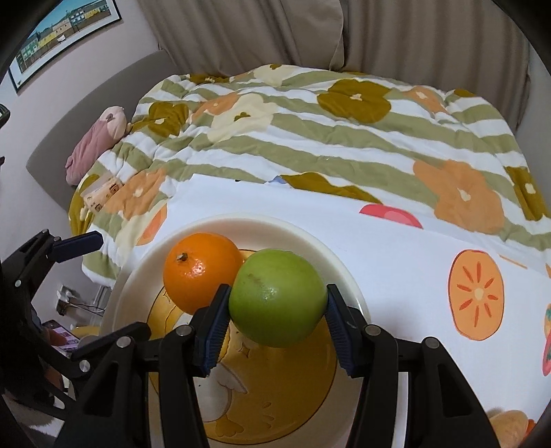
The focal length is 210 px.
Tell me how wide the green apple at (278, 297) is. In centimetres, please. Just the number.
4.7
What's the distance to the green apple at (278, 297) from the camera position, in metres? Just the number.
0.091
